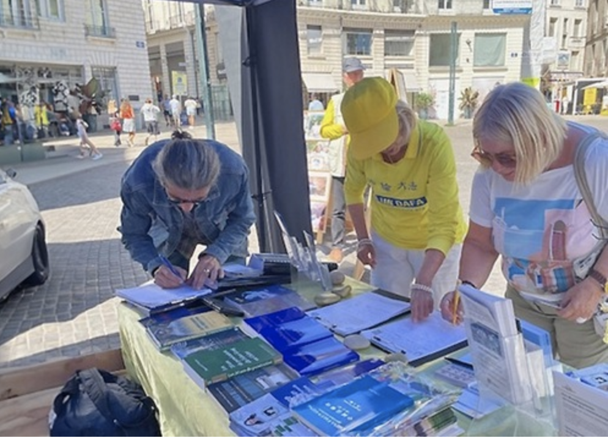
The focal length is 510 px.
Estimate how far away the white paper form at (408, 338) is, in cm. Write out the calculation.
Endpoints: (362, 332), (467, 344)
True span ≈ 27.5 cm
Apparent span = √((467 − 362)² + (344 − 332)²) = 106 px
Distance = focal length × true span ÷ apparent span = 510 × 27.5 ÷ 106 = 132.3 cm
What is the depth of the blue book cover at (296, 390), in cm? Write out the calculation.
Endpoints: (270, 393), (319, 389)
True span ≈ 10.2 cm
Apparent span = √((319 − 270)² + (393 − 389)²) = 49 px
Distance = focal length × true span ÷ apparent span = 510 × 10.2 ÷ 49 = 106.2 cm
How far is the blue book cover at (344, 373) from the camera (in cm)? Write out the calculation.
Endpoints: (314, 384), (384, 361)
True span ≈ 16.2 cm
Apparent span = √((384 − 314)² + (384 − 361)²) = 74 px
Distance = focal length × true span ÷ apparent span = 510 × 16.2 ÷ 74 = 111.6 cm
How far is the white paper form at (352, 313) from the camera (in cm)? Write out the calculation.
Endpoints: (307, 313), (410, 304)
True span ≈ 30.6 cm
Apparent span = √((410 − 307)² + (313 − 304)²) = 103 px
Distance = focal length × true span ÷ apparent span = 510 × 30.6 ÷ 103 = 151.5 cm
